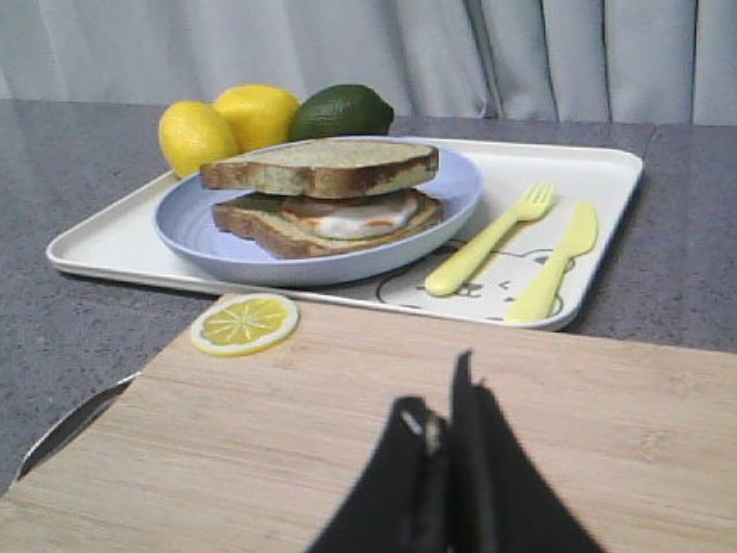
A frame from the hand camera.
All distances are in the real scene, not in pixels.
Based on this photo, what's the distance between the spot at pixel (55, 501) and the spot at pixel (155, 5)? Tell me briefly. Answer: roughly 64.3 cm
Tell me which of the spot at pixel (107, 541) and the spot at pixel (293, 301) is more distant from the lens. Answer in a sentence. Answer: The spot at pixel (293, 301) is the farther one.
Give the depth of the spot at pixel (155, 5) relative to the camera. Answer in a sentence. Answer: It's about 87.9 cm away.
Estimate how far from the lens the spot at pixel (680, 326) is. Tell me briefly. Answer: Depth: 44.4 cm.
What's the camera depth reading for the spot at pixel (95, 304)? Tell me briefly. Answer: Looks like 54.3 cm.
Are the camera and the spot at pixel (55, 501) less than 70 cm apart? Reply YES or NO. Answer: YES.
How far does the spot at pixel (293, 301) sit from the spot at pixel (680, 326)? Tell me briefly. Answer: Looks like 21.7 cm.
